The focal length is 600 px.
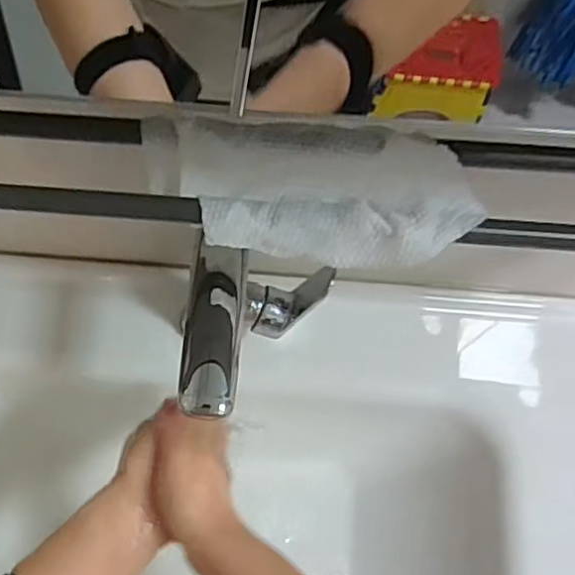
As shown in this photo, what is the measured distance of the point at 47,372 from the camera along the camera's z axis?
24.00 inches

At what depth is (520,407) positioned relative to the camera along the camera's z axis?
2.450ft

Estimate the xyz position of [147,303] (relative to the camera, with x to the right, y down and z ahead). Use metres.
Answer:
(-0.153, 0.021, 0.641)

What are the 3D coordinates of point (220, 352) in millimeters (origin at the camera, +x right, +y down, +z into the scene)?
(-47, 47, 406)

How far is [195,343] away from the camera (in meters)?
0.404

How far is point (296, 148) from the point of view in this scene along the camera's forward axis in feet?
1.339

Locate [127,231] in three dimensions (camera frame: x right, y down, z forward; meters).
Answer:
(-0.172, -0.053, 0.640)

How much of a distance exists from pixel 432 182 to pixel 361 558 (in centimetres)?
42.4

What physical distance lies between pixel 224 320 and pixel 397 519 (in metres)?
0.365

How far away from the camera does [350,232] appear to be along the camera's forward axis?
1.255ft

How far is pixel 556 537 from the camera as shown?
26.80 inches

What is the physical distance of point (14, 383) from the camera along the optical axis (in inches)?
23.35

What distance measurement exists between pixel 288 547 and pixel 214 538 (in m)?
0.357

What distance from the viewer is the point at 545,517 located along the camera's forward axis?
0.697m

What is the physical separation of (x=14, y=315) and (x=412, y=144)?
1.356ft

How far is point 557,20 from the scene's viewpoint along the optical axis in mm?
1941

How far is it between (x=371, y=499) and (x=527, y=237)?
30.9cm

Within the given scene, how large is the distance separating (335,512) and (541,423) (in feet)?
0.797
